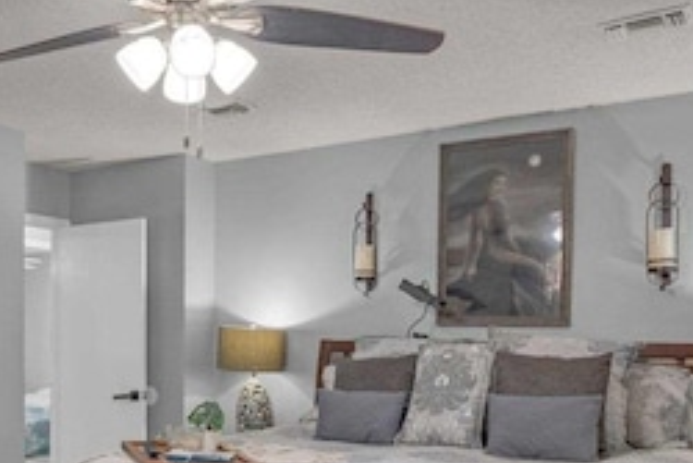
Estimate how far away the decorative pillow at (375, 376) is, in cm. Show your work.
Edges: (334, 369), (415, 373)
Real size ≈ 39.4 cm
Size in the image = √((415 - 334)² + (373 - 369)²) = 81 px
Focal length ≈ 810 px
Distance from the camera = focal length · real size / size in the image = 810 · 39.4 / 81 = 394.0 cm
